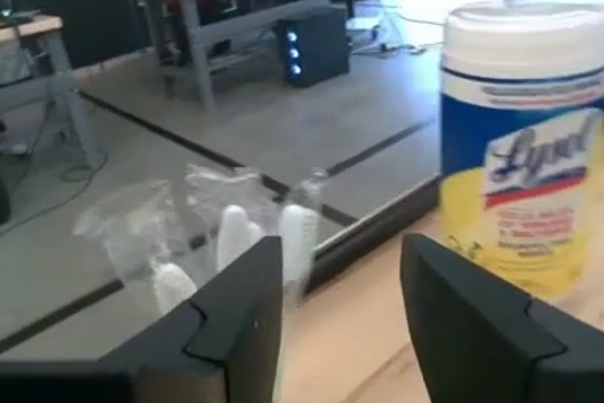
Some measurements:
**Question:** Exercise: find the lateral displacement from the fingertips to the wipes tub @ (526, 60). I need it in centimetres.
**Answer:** 12.1 centimetres to the right

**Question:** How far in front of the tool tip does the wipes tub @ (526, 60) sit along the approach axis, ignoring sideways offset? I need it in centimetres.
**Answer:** around 20.4 centimetres

